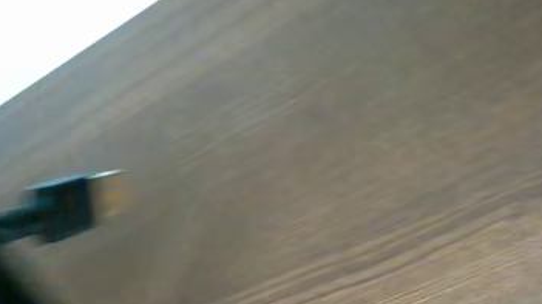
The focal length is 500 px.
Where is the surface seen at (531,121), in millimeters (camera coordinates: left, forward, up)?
(-189, 365, 22)

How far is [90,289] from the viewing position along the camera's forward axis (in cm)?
47.2

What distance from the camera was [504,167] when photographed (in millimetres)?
359

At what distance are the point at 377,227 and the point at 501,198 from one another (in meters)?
0.089

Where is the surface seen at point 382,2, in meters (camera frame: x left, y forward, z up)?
(-0.103, 0.472, 0.139)

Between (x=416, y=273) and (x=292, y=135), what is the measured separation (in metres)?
0.163

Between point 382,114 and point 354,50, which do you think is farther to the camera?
point 354,50

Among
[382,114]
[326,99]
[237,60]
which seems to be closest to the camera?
[382,114]

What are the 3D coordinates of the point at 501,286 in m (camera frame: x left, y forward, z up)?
(-0.151, 0.326, -0.088)

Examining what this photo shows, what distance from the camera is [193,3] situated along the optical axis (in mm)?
588

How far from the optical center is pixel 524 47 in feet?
1.289

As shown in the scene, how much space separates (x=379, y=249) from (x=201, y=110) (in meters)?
0.235

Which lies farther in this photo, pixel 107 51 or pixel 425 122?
pixel 107 51

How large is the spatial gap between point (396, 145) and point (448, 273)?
109mm

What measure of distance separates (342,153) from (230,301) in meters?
0.152

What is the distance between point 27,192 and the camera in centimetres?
57.2

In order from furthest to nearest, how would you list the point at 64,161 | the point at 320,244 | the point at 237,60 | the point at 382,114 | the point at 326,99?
the point at 64,161 > the point at 237,60 > the point at 326,99 > the point at 382,114 > the point at 320,244

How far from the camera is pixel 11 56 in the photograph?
0.624 m

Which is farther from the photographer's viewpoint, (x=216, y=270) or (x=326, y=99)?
(x=326, y=99)

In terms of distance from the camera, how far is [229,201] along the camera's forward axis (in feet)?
1.468

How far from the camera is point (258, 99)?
0.485 meters

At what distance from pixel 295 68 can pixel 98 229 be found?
0.831 ft

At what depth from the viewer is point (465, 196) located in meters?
0.361
